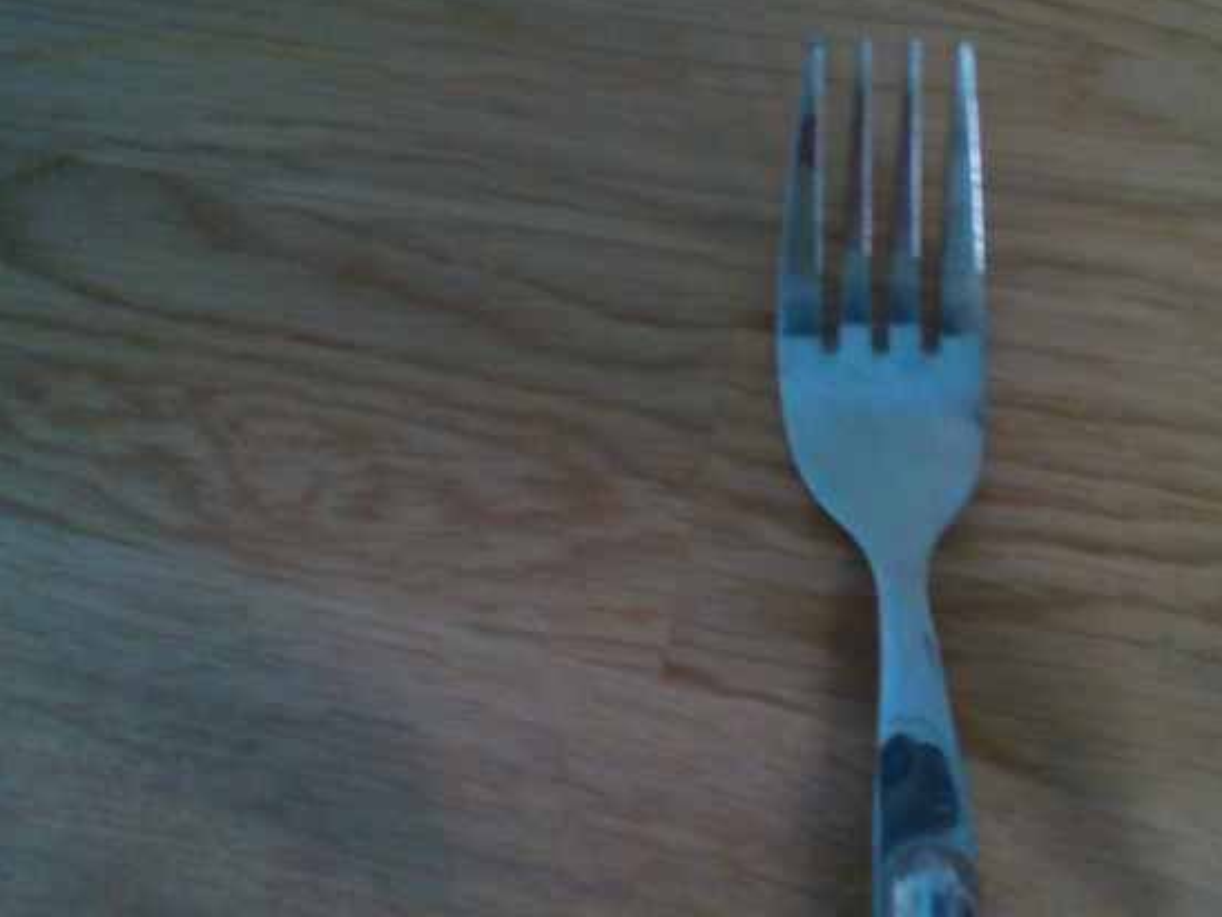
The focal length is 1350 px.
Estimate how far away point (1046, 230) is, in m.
0.190
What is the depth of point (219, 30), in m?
0.201
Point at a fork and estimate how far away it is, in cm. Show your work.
Location: (884, 429)
Endpoints: (801, 476), (977, 476)
Apparent size = 977 - 801 = 176 px
Real size ≈ 2.2 cm
Distance from the camera = focal length × real size / apparent size = 1350 × 2.2 / 176 = 16.9 cm
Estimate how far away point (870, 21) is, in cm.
20.0
